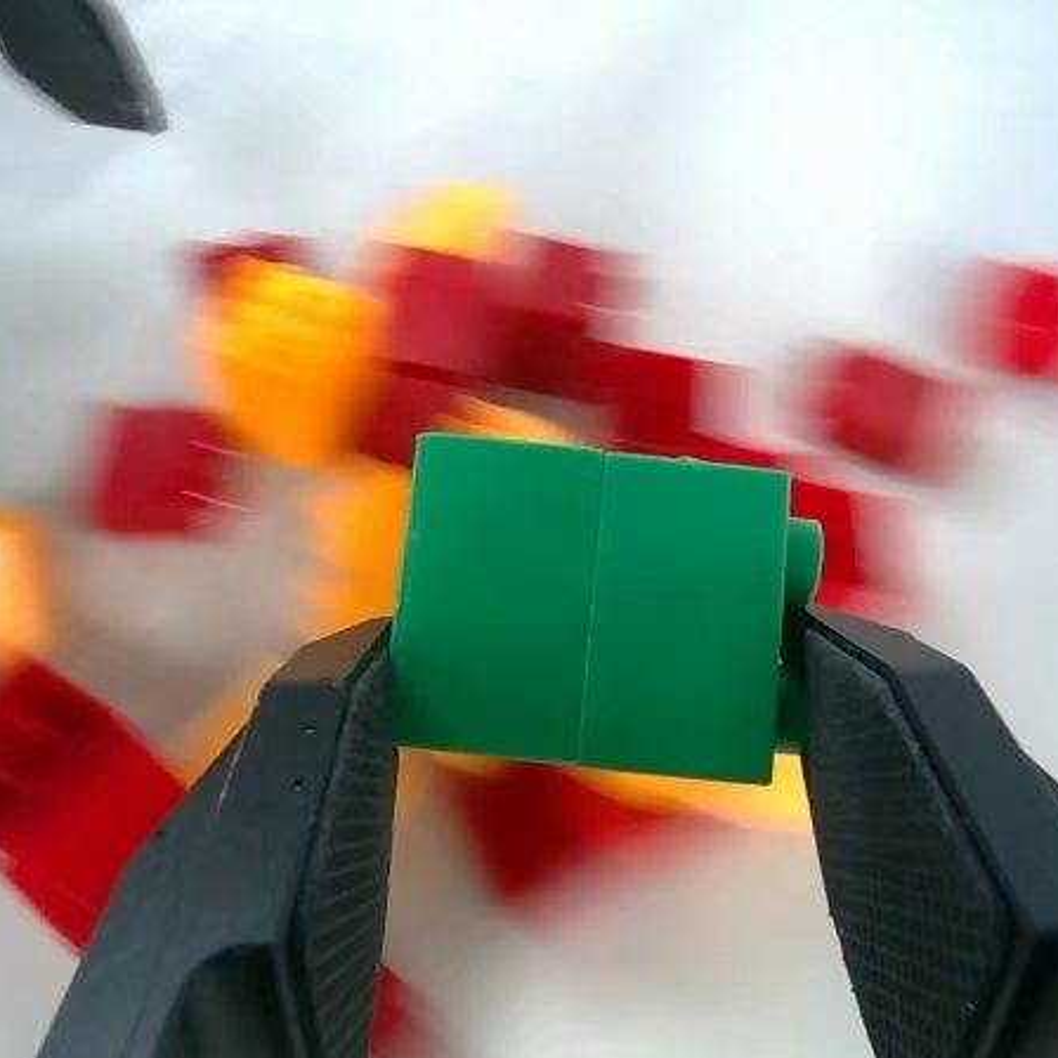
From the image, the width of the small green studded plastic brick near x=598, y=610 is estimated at 3.8 centimetres.
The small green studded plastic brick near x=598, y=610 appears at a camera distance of 9.2 centimetres.
